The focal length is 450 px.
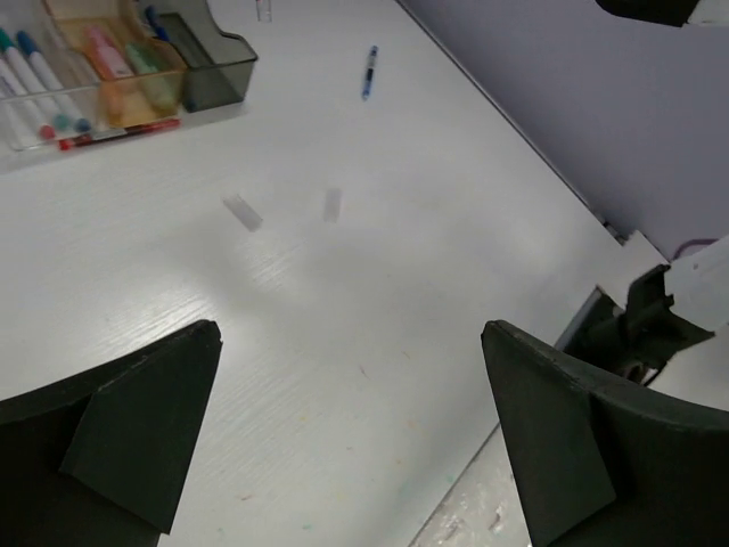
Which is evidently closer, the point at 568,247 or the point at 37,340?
the point at 37,340

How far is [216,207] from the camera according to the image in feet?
1.46

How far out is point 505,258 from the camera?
1.936ft

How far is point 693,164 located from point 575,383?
746 millimetres

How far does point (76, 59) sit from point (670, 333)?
0.66 meters

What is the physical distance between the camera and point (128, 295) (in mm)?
374

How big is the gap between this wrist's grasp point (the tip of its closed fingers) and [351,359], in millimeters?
291

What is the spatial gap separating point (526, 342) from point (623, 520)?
4.9 centimetres

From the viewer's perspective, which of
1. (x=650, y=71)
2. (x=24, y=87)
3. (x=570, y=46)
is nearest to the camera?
(x=24, y=87)

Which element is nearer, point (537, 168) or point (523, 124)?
point (537, 168)

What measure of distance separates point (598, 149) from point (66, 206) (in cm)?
74.7

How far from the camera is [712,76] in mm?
595

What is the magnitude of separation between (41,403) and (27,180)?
39.8cm

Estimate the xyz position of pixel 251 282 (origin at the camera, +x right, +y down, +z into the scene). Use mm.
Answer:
(-112, 2, 426)

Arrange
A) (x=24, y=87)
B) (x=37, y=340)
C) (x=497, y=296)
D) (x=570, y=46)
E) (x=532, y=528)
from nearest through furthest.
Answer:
(x=532, y=528)
(x=37, y=340)
(x=24, y=87)
(x=497, y=296)
(x=570, y=46)

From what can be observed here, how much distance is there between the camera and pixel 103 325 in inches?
14.02

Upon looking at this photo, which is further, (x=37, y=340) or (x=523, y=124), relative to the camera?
(x=523, y=124)

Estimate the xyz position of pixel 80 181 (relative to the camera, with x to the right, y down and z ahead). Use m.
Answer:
(-0.261, -0.089, 0.400)

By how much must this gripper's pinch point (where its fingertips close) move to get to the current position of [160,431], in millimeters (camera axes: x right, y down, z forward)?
(-45, 21, -40)

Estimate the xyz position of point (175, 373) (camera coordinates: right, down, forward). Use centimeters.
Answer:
(-5.1, 2.5, 11.8)

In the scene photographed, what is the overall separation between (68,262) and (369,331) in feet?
0.90

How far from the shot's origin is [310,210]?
492 mm

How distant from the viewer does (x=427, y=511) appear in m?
0.40

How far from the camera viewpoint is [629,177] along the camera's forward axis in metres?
0.72

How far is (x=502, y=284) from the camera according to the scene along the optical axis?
0.57 meters

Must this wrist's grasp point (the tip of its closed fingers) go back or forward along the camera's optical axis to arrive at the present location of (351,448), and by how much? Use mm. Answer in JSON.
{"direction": "forward", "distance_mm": 247}

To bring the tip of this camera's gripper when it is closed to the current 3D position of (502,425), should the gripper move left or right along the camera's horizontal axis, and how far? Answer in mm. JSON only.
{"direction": "right", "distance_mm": 46}
